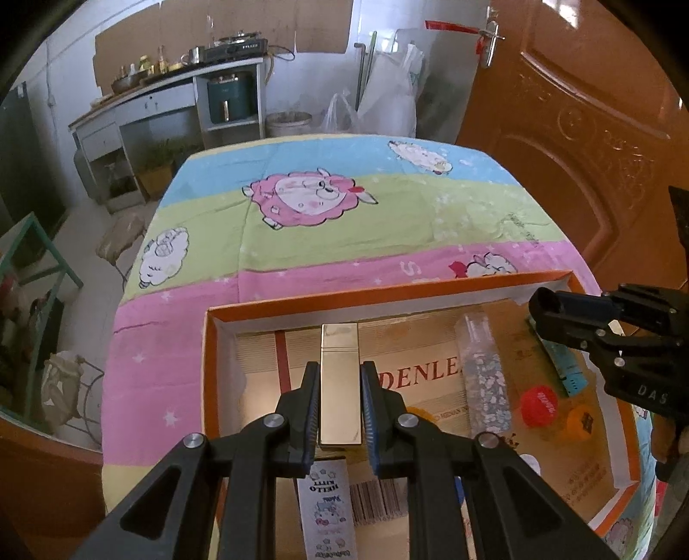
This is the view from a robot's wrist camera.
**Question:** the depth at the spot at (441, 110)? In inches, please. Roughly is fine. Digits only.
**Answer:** 41

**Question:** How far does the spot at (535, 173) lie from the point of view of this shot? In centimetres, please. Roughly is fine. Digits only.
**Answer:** 50

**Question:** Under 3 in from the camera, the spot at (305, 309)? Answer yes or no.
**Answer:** no

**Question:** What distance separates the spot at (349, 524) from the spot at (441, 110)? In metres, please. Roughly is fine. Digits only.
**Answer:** 1.52

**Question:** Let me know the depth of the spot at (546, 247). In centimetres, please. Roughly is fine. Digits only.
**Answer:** 25

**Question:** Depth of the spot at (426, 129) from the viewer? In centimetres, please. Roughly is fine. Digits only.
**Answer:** 113

